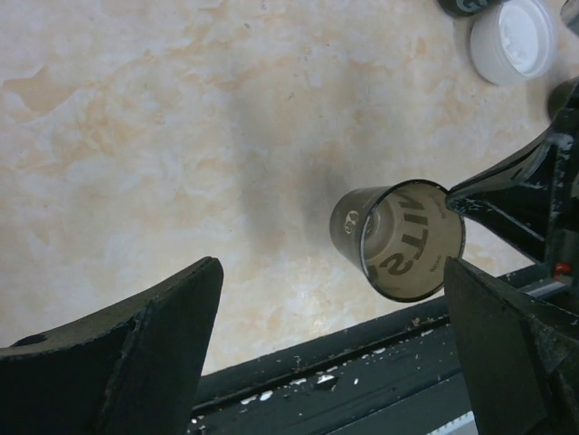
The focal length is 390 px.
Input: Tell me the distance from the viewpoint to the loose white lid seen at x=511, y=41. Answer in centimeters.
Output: 40.6 cm
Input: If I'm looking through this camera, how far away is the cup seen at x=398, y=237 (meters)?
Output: 0.327 m
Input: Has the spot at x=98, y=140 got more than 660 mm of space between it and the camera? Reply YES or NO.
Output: NO
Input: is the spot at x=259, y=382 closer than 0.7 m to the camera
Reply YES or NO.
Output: YES
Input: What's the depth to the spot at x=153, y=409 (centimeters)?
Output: 9.8 cm
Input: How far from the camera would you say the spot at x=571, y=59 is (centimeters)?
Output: 49.5 cm
